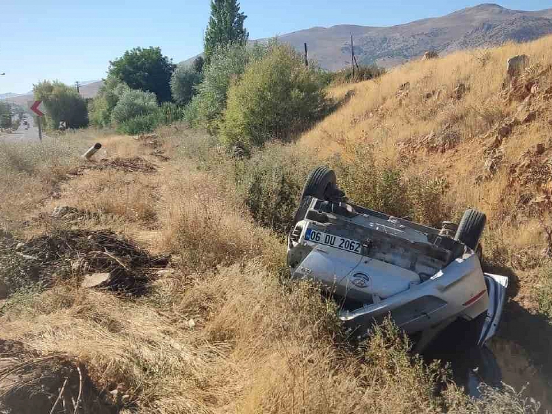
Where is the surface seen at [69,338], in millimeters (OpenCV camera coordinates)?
(-1732, 1107, 3641)

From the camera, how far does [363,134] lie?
38.9 ft

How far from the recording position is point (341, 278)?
4490 mm

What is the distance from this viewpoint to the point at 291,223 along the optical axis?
23.1ft

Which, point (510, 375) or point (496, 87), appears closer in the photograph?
point (510, 375)

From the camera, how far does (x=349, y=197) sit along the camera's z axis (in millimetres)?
7687

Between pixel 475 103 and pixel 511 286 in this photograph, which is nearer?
pixel 511 286

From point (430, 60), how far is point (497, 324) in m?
12.2

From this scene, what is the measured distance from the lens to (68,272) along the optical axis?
5147 mm

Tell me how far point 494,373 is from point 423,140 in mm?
6312

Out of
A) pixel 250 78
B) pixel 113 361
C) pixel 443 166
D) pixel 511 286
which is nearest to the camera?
pixel 113 361

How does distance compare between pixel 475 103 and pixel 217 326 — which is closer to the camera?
pixel 217 326

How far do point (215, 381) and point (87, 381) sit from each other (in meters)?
0.95

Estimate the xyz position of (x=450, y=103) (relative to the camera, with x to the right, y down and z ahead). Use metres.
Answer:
(4.32, -2.55, 10.80)

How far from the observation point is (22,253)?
531 centimetres

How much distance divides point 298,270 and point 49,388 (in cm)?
251

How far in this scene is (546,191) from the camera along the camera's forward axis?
268 inches

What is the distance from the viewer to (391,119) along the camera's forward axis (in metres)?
12.0

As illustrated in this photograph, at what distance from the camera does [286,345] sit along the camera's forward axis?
360 centimetres

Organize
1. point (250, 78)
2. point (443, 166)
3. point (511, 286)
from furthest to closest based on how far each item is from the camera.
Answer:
1. point (250, 78)
2. point (443, 166)
3. point (511, 286)

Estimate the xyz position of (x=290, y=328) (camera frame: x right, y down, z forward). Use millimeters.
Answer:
(127, 1077, 3851)

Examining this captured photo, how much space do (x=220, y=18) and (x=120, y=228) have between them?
109 feet

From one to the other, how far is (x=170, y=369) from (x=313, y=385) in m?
1.18
